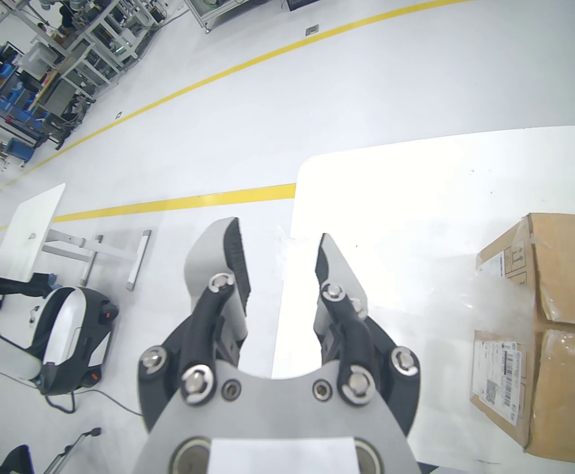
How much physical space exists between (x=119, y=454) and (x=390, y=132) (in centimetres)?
243.3

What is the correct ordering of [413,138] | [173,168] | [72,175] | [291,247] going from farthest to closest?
[72,175] > [173,168] > [413,138] > [291,247]

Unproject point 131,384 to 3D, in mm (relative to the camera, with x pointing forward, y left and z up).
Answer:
(1271, 930, -909)

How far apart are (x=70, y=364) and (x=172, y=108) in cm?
243.1

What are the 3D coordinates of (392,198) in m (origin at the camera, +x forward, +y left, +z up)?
(0.444, -0.237, 0.085)

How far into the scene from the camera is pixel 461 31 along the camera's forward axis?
1.179 metres

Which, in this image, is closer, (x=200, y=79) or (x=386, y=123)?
(x=386, y=123)

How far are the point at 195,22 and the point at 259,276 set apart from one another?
3924 mm

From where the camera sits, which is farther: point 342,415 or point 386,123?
point 386,123

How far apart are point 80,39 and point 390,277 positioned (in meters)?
5.306

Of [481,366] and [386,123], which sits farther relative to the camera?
[386,123]

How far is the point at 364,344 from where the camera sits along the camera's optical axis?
7.1 centimetres

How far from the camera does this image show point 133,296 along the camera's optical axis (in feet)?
5.023

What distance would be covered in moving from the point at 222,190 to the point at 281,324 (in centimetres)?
126.5

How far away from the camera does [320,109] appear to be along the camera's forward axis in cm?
141.6

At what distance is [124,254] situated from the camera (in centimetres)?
160.7

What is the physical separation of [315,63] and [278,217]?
1296mm

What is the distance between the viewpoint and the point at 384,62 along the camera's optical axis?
1.336 m

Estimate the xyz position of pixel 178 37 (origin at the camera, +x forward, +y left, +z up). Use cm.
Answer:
(296.3, 150.2, 299.6)

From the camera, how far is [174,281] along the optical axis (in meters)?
1.420

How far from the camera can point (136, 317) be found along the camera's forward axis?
57.06 inches

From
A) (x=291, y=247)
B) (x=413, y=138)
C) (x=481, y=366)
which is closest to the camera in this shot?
(x=481, y=366)

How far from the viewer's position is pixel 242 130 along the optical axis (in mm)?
1653
